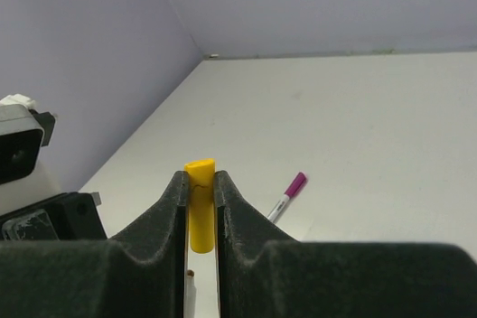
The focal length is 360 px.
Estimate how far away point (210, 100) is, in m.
0.793
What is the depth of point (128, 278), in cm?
4.6
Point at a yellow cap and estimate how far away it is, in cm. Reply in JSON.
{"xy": [201, 170], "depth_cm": 14.2}
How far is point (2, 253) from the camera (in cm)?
3.5
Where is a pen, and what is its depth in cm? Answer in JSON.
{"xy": [294, 190], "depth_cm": 48.5}
